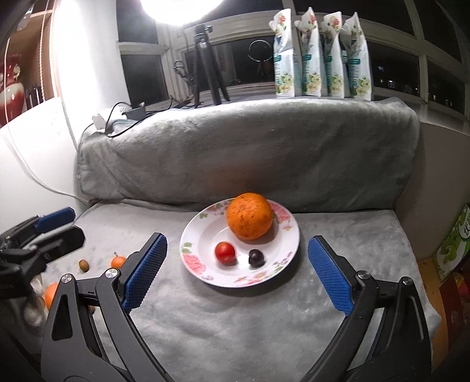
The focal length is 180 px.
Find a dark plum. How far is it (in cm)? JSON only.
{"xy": [256, 258], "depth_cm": 23.2}
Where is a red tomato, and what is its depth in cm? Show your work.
Position in the image: (225, 252)
Opposite edges: (214, 254), (235, 252)
Size in pixels = √((235 - 214)² + (254 - 252)²) = 21 px
Real size ≈ 2.9 cm
Depth = focal length × real size / size in pixels = 180 × 2.9 / 21 = 24.9 cm
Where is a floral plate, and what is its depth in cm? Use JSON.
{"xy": [193, 235], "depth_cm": 28.4}
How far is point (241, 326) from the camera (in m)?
0.167
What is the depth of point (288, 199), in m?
0.309
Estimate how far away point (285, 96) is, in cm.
37.8
